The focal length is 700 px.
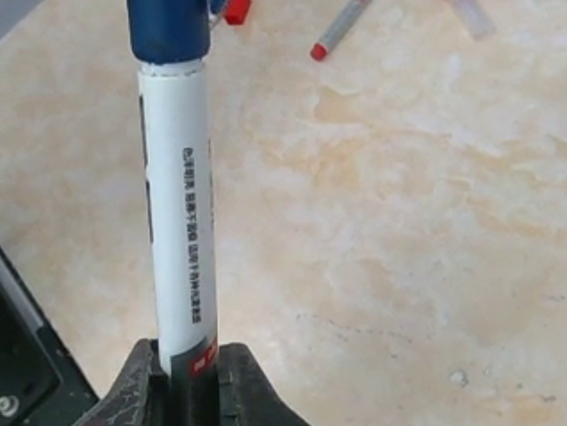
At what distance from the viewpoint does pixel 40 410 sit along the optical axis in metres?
0.432

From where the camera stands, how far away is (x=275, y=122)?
1.608 feet

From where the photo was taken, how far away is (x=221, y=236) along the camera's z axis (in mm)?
458

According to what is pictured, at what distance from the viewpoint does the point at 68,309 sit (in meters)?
0.468

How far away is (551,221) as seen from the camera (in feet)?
1.298

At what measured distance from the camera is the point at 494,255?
0.396 meters

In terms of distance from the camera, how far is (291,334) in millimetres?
410

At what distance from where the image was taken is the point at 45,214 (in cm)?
51.8

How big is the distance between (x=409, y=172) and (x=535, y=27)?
12.5cm

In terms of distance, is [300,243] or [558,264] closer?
[558,264]

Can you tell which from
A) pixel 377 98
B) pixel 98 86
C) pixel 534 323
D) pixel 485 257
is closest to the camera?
pixel 534 323

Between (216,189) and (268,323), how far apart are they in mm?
108

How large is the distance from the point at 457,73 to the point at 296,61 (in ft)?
0.373

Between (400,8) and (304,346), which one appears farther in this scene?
(400,8)

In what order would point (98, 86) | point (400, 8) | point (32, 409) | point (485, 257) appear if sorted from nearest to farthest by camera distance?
point (485, 257) < point (32, 409) < point (400, 8) < point (98, 86)

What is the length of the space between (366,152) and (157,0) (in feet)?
1.215

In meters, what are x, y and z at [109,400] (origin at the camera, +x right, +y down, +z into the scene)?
(-0.027, 0.029, 0.105)

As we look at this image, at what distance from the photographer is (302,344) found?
1.327 feet

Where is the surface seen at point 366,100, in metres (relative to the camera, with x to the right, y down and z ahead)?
(0.054, -0.073, 0.474)

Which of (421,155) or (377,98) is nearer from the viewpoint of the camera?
(421,155)

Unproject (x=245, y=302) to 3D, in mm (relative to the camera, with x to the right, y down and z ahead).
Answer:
(-24, 55, 429)

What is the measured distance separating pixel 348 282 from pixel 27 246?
0.811ft
